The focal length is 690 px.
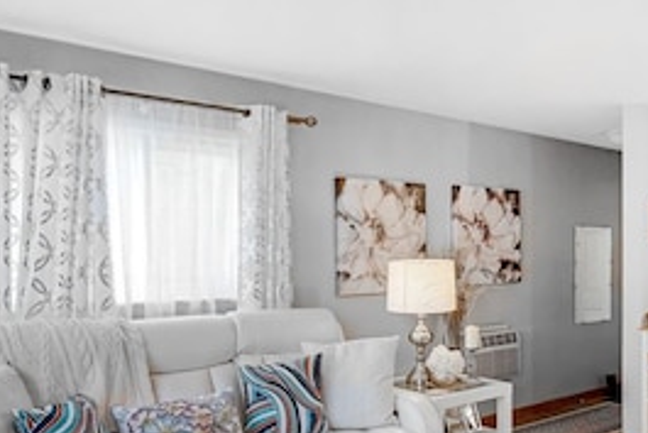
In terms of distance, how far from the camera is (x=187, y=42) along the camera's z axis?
3.71 m

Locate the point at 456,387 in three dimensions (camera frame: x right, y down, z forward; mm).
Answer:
(751, 970, 3769)

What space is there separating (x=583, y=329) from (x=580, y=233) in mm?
882

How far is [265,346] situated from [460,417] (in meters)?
1.17

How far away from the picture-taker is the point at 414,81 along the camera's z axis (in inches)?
168

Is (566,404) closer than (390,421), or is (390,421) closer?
(390,421)

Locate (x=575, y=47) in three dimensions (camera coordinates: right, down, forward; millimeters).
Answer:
(1285, -843, 3504)

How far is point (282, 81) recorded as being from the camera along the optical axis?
4384 millimetres

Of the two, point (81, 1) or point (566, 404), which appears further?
point (566, 404)

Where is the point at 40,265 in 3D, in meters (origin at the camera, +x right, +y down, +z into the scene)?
(-1.28, 0.26, 3.49)

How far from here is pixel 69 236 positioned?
11.7 feet

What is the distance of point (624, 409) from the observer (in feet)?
15.2

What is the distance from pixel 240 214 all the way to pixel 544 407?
3.22m

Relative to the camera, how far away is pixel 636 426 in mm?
4528

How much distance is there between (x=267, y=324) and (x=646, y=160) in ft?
9.56

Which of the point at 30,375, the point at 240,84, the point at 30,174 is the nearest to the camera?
the point at 30,375

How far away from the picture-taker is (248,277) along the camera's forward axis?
409cm

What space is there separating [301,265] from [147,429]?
5.61ft

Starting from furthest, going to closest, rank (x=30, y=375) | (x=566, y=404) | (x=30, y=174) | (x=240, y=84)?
(x=566, y=404) > (x=240, y=84) > (x=30, y=174) > (x=30, y=375)

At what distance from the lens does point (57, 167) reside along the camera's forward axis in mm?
3580

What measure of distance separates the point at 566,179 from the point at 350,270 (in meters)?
2.53

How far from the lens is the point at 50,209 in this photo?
3.54 meters

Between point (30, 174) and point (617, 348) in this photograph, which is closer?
point (30, 174)
